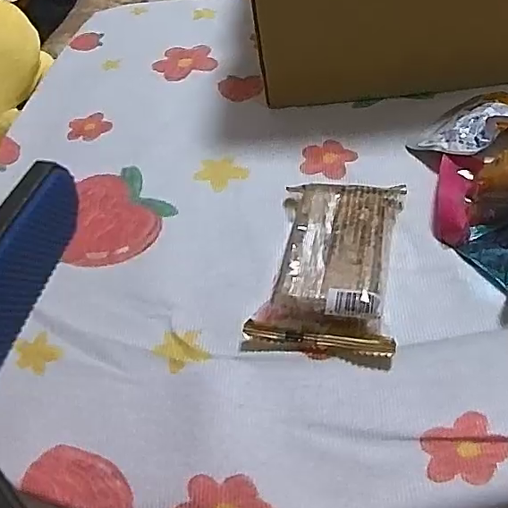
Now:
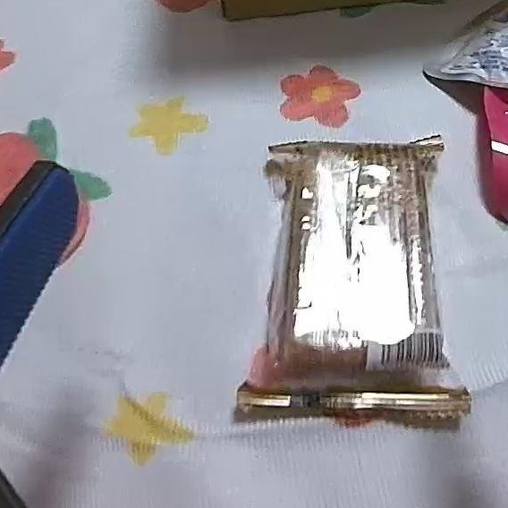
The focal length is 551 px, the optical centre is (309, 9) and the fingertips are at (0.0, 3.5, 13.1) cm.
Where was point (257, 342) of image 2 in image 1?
[262, 301]
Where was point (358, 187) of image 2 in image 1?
[338, 212]
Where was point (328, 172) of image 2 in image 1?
[320, 202]
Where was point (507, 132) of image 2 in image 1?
[453, 184]
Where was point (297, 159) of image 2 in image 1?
[303, 196]
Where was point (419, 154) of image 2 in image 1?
[384, 194]
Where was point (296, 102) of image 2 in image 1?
[311, 162]
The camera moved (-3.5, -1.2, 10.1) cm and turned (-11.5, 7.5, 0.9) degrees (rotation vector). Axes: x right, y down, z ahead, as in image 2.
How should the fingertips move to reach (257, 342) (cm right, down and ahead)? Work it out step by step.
Same point in image 1: (262, 301)
Lens distortion: large, but it has little effect on this depth
Corrected for the turn = (262, 301) rotated by (11.5, -7.5, -0.9) degrees = (198, 176)
Disparity in y = 176 - 342 = -166 px
Pixels from centre = 176 - 9 = 167 px
Depth = (focal length * move down - pixels from centre * move ahead) / disparity = (551 * (-1.2) - 167 * 10.1) / (-166) = (-661.2 - 1686.7) / (-166) = -2347.9 / (-166) = 14.1 cm
Right of the camera ≈ -1.6 cm
Down from the camera ≈ 9.9 cm
Offset = (right, down, depth) - fingertips = (-1.6, 9.9, 14.1) - (0.0, 3.5, 13.1) = (-1.6, 6.4, 1.0) cm
Between the fingers? no
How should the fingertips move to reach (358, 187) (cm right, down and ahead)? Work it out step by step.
Same point in image 1: (338, 212)
Lens distortion: too large to triangulate
Estimated depth ≈ 16.9 cm
Right of the camera ≈ 1.6 cm
Down from the camera ≈ 5.7 cm
Offset = (right, down, depth) - fingertips = (1.6, 5.7, 16.9) - (0.0, 3.5, 13.1) = (1.6, 2.2, 3.8) cm
Between the fingers? no
